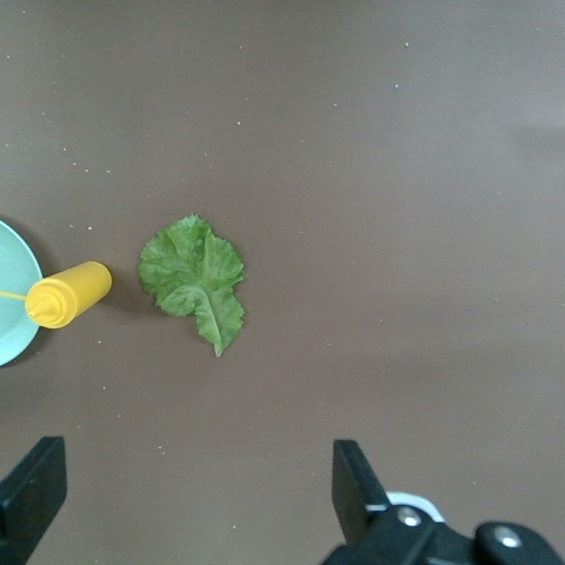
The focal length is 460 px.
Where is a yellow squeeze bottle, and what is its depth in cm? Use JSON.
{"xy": [59, 297], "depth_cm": 41.0}
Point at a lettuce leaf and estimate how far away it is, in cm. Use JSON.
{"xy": [190, 270], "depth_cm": 54.7}
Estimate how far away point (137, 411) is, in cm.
58.8
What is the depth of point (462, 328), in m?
0.569
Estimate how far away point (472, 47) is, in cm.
51.5
